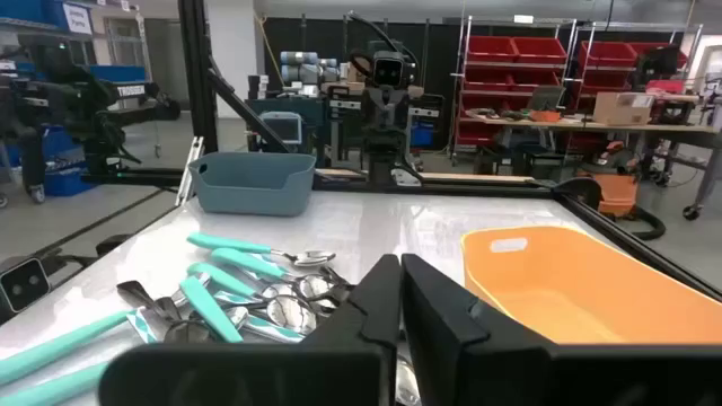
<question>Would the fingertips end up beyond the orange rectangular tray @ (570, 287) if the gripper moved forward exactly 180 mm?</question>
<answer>no</answer>
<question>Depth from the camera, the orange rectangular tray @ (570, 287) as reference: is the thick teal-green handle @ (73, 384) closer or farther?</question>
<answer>closer</answer>
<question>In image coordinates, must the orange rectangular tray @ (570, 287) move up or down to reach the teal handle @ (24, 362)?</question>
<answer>down</answer>
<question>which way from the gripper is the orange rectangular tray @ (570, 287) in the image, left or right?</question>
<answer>right</answer>
